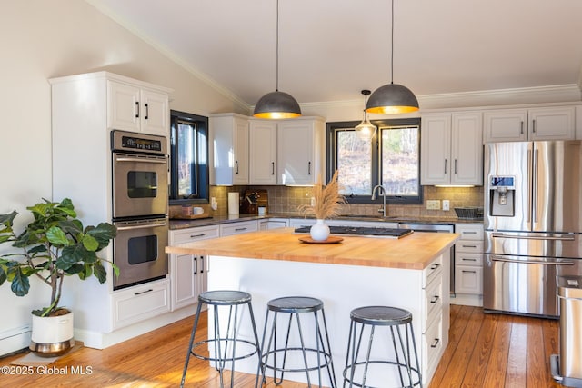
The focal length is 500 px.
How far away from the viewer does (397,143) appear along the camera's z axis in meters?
6.14

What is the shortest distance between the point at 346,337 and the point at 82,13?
11.1ft

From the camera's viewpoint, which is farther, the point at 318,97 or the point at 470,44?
the point at 318,97

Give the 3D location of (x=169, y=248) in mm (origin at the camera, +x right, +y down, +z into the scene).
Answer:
(-734, 330, 3051)

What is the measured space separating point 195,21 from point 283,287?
270cm

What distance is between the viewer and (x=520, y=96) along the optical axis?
5.51 metres

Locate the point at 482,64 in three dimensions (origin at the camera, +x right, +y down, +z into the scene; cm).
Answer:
(190, -128, 500)

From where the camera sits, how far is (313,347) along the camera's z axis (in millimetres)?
3152

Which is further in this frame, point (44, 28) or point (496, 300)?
point (496, 300)

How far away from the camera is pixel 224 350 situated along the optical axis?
3.40 metres

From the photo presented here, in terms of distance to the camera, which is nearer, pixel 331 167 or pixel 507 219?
pixel 507 219

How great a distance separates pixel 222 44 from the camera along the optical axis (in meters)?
5.02

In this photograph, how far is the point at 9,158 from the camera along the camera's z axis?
3.72m

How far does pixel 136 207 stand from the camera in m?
4.08

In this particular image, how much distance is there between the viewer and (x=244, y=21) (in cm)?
456

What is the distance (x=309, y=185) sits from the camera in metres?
6.37

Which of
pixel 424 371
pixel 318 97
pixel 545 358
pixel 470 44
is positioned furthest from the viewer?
pixel 318 97

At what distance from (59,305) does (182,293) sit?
1.05m

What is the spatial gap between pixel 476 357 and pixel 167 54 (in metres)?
4.00

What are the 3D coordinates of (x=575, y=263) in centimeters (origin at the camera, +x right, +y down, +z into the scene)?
(266, 65, 472)

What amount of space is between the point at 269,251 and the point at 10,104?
2.33 m

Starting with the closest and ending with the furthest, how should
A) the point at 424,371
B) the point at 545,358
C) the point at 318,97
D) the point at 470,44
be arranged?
the point at 424,371, the point at 545,358, the point at 470,44, the point at 318,97

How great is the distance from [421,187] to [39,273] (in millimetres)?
4109
